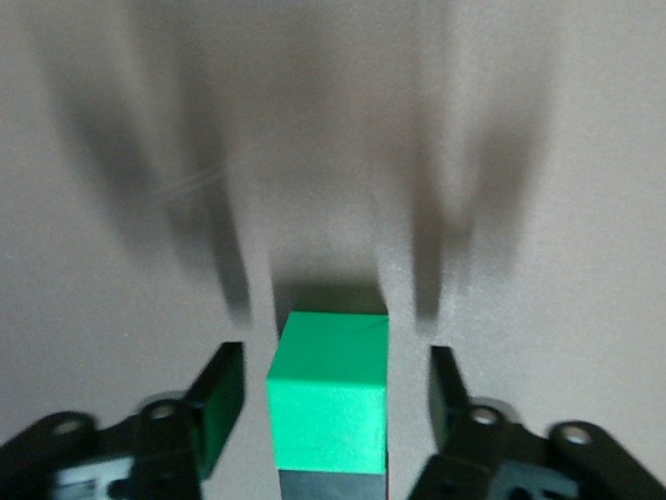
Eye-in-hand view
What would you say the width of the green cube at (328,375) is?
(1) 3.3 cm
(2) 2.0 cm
1
